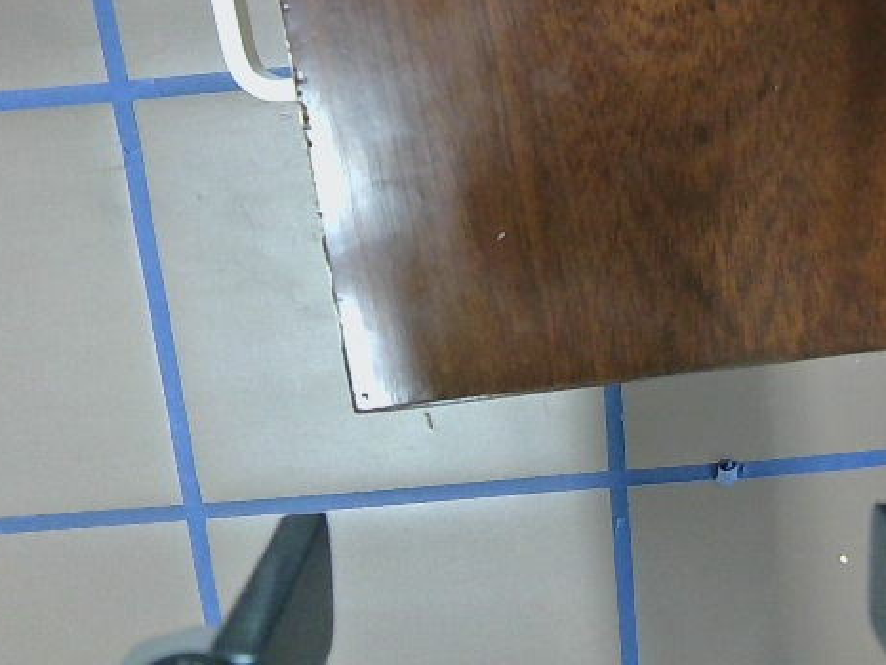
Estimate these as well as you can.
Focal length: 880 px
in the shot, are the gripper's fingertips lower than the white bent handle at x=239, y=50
Yes.
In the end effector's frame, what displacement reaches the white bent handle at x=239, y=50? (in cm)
Left 10.9 cm, up 9.5 cm, forward 14.5 cm.
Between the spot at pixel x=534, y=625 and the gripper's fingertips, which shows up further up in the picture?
The gripper's fingertips.
